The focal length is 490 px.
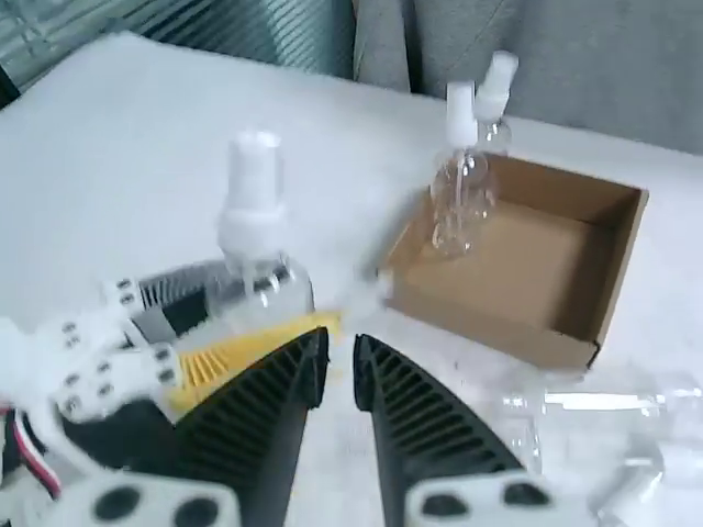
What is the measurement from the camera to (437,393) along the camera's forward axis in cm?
10.7

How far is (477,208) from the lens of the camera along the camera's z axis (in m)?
0.405

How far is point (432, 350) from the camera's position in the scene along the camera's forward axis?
1.212 feet

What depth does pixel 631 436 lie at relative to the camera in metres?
0.321

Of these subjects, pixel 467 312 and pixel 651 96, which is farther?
pixel 651 96

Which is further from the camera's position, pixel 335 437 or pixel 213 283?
pixel 335 437

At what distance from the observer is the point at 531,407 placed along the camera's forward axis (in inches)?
13.29

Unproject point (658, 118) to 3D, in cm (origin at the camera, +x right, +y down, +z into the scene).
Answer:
(26.3, -13.0, 44.2)

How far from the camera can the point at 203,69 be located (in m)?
0.632

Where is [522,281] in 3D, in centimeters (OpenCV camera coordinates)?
(12.9, 1.4, 40.0)

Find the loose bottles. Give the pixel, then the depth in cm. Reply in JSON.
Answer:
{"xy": [582, 412], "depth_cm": 33.3}

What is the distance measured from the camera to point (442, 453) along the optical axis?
8.8cm

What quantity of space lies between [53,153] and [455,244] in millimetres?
450

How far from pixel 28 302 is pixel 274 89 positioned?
34.7 centimetres

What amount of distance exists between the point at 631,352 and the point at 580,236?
11.0 centimetres

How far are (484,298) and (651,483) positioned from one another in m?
0.161

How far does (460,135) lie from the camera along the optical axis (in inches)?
12.76

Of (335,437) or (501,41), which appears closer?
(335,437)
